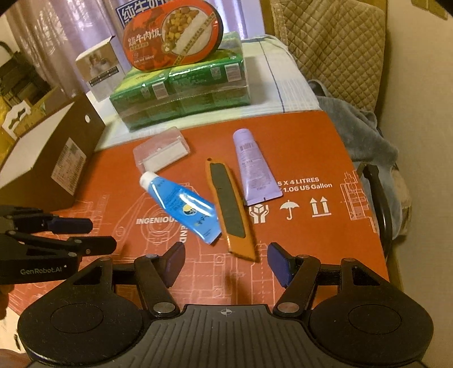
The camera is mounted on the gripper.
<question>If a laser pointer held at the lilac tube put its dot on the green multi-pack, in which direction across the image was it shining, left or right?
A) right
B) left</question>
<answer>B) left</answer>
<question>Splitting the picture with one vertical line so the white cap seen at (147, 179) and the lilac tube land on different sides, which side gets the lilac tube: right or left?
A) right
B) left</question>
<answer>A) right</answer>
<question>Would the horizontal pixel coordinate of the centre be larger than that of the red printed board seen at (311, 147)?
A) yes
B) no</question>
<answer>B) no</answer>
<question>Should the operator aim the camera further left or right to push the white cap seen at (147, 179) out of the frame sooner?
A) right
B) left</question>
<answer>A) right</answer>
